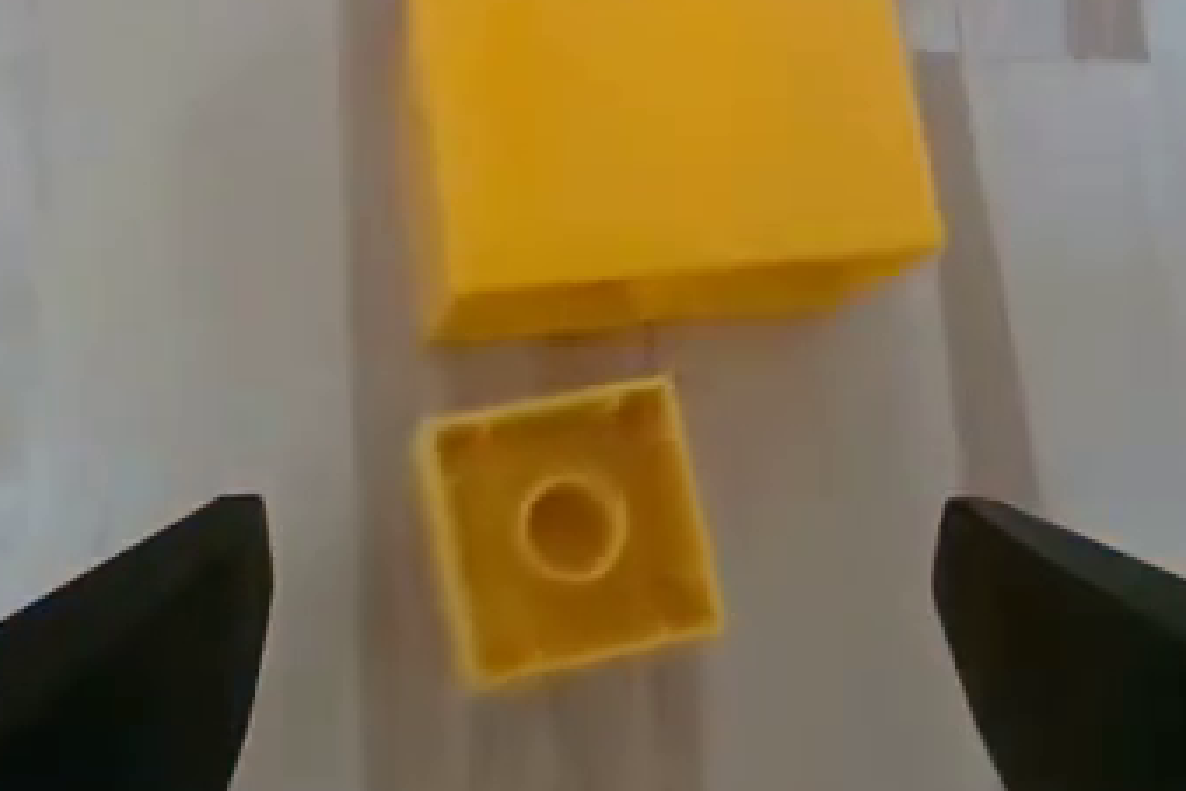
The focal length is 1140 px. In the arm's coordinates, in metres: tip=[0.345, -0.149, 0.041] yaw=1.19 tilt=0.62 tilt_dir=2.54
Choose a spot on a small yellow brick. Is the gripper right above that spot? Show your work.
Small yellow brick: at (572, 533)
Going straight down, the gripper lands at: (557, 577)
Error right in the picture: about 0.002 m
Error up in the picture: about 0.005 m
Picture right, in the arm's axes = (cos(yaw), sin(yaw)) = (cos(1.19), sin(1.19)) = (0.372, 0.928)
Picture up, in the arm's axes = (-sin(yaw), cos(yaw)) = (-0.928, 0.372)
Move = error right * picture right + error up * picture up = 0.002 * (0.372, 0.928) + 0.005 * (-0.928, 0.372) = (-0.004, 0.004) m
Target = tip + move = (0.345, -0.149) + (-0.004, 0.004) = (0.341, -0.145) m
Length of the move = sqrt((-0.004)^2 + 0.004^2) = 0.006 m
Lined up (within 0.02 m)? 0.006 < 0.02, so yes
